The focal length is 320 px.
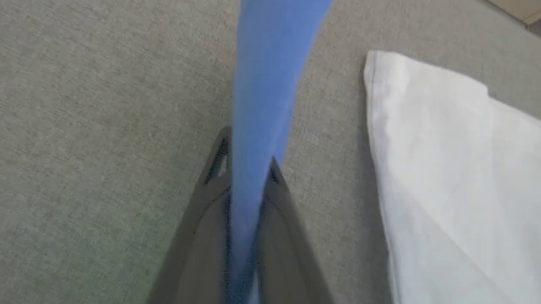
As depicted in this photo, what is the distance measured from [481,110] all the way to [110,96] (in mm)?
213

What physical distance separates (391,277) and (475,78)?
0.448 ft

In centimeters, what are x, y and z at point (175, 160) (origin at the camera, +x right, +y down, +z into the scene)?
(-4.7, 0.4, 15.4)

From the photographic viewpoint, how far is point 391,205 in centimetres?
17.2

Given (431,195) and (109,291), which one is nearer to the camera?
(109,291)

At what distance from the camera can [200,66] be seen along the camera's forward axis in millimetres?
167

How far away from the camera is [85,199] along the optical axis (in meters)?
0.142

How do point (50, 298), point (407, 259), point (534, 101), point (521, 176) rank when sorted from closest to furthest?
point (50, 298)
point (407, 259)
point (521, 176)
point (534, 101)

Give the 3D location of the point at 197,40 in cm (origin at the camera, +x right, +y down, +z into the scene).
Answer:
(-4.1, -6.3, 17.0)

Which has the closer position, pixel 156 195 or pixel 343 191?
pixel 156 195

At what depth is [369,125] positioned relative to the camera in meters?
0.184

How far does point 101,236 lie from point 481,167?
199mm

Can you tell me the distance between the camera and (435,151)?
18.2cm

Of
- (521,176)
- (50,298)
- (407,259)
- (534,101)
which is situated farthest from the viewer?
(534,101)

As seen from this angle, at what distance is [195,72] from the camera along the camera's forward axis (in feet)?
0.544

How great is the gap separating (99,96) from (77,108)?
12mm

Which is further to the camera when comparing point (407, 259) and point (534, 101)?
point (534, 101)

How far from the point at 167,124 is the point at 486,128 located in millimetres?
182

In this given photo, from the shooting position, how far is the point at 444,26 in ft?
0.724

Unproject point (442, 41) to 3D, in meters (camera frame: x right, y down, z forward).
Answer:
(0.113, -0.073, 0.215)

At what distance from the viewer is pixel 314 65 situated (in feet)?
0.603

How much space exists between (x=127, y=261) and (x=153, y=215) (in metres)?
0.023

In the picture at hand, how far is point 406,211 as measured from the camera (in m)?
0.171
